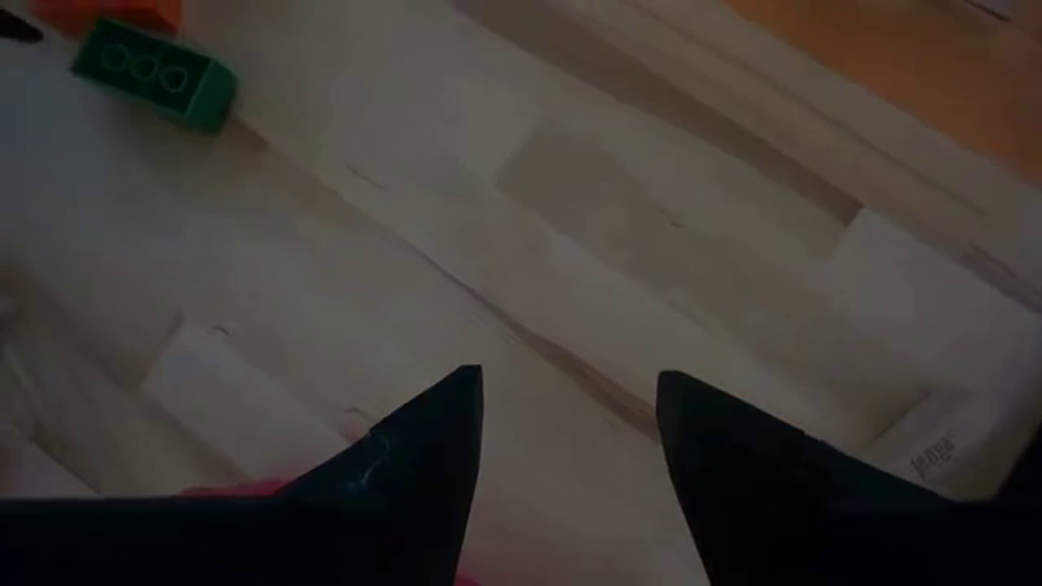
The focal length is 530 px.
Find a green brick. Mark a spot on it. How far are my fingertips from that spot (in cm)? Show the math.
Where the fingertips would meet: at (577, 386), depth ≈ 10.9 cm
Green brick: at (135, 62), depth ≈ 24.9 cm
Forward = object depth - fingertip depth = 24.9 - 10.9 = 14.0 cm
Right of the fingertips ≈ -19.6 cm
Down from the fingertips ≈ -12.9 cm
Distance = sqrt(forward^2 + right^2 + down^2) = sqrt(14.0^2 + (-19.6)^2 + (-12.9)^2) = 27.3 cm
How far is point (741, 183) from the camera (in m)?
0.251
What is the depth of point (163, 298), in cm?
26.0
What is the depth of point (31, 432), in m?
0.257
